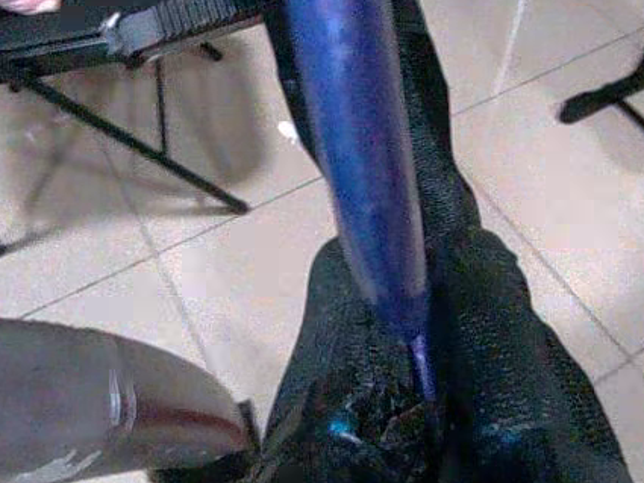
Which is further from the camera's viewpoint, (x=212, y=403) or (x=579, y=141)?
(x=579, y=141)

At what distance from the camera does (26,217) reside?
109.1 cm

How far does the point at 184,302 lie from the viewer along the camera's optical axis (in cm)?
98.4

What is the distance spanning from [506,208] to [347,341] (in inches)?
40.54

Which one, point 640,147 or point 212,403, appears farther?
point 640,147

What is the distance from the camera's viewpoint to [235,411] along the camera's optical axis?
551mm

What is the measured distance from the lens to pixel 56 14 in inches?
31.38

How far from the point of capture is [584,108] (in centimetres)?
112.4

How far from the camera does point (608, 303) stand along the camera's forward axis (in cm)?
93.4

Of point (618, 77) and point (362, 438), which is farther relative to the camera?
point (618, 77)

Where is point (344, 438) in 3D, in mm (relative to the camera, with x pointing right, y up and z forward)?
(2, -19, 61)

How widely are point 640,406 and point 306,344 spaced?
0.933 metres

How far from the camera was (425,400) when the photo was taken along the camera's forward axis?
0.065m

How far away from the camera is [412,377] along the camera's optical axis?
2.61 inches

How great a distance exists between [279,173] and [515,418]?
1.077 metres

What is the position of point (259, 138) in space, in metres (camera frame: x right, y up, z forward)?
(-0.114, 0.197, 1.171)

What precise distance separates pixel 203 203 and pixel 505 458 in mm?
1058
